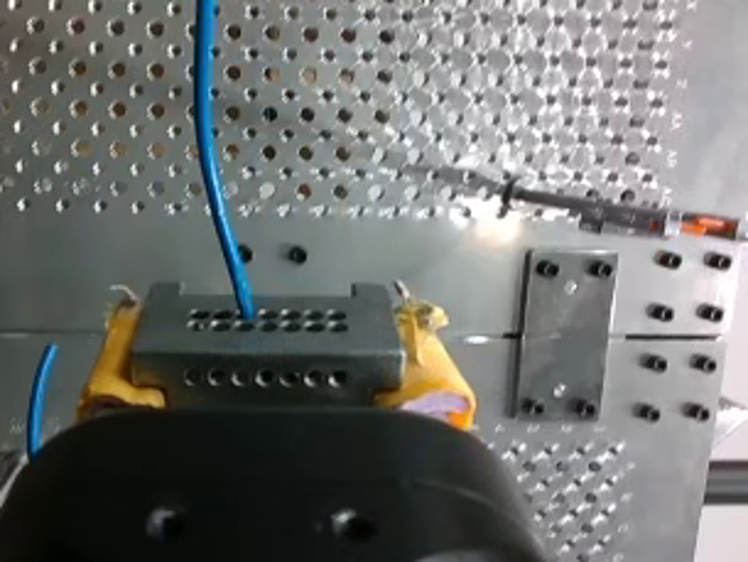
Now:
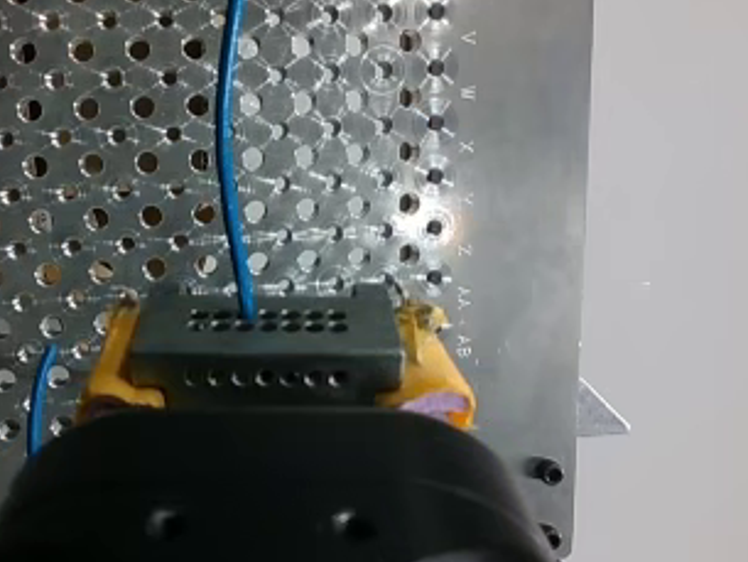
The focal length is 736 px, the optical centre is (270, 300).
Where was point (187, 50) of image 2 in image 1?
out of view
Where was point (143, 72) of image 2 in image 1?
out of view
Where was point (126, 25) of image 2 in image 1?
out of view
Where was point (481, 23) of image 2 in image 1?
out of view
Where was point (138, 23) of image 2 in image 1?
out of view
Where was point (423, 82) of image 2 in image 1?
out of view
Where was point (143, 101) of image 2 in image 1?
out of view
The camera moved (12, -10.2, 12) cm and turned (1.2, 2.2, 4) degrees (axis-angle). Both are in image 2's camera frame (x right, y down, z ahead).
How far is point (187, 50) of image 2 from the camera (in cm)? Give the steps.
In image 1: out of view, so can't triangulate
Depth ≈ 28.6 cm
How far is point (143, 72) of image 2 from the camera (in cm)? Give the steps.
In image 1: out of view, so can't triangulate
Depth ≈ 28.3 cm
